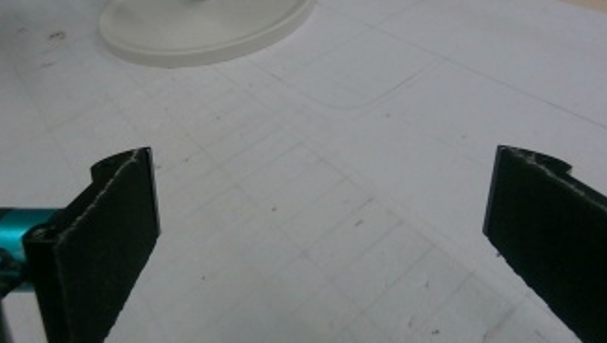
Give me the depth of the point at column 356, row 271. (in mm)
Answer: 181 millimetres
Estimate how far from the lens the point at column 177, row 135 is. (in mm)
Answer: 255 millimetres
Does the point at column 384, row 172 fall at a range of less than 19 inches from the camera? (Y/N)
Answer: Y
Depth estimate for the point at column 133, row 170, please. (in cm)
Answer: 8.6 centimetres
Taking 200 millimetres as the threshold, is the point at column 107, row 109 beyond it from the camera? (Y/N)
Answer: Y
